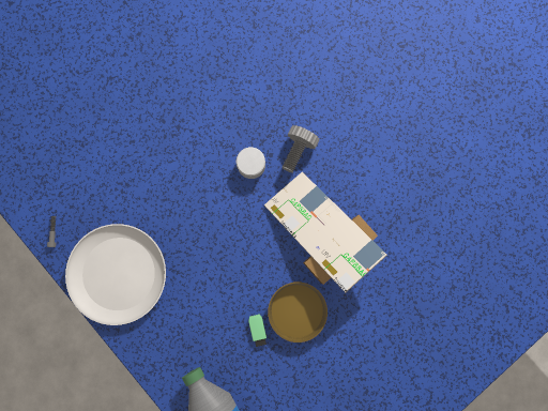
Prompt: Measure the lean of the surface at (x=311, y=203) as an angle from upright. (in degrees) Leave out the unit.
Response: 66

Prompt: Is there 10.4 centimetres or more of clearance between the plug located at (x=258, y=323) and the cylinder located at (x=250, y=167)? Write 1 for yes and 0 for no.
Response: 1

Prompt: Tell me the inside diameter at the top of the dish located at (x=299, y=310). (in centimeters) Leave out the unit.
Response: 8.6

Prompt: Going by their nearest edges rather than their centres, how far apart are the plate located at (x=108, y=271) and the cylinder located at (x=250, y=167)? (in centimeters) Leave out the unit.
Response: 16.8

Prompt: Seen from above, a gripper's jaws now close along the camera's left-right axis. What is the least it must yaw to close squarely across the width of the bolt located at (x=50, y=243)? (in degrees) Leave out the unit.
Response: 3

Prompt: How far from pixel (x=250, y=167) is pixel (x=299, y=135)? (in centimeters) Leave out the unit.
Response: 8.7

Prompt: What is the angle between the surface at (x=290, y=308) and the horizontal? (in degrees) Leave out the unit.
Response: 0

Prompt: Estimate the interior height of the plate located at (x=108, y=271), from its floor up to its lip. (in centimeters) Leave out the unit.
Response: 1.5

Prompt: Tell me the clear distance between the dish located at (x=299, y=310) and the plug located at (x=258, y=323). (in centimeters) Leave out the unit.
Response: 1.2

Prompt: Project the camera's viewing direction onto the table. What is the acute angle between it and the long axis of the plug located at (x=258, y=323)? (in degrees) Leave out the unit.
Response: 12

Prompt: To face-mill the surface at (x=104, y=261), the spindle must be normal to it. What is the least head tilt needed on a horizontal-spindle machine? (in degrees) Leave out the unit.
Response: 90

